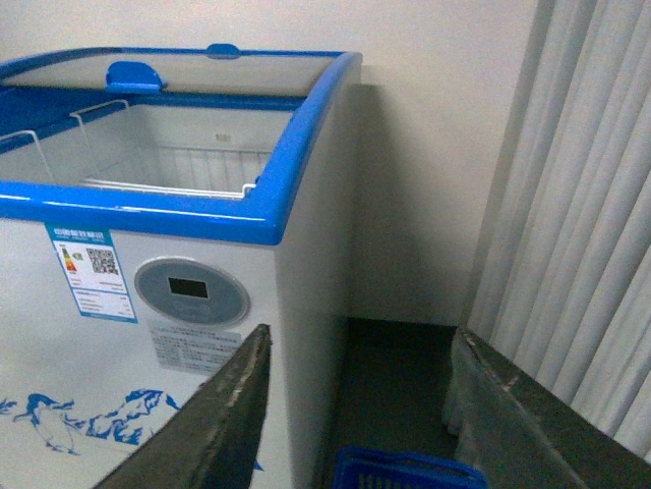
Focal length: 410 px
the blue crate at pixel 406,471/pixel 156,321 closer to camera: pixel 156,321
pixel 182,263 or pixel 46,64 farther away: pixel 46,64
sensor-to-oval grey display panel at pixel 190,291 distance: 37 cm
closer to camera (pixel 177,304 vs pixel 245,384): pixel 245,384
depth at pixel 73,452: 56 cm
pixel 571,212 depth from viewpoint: 56 cm
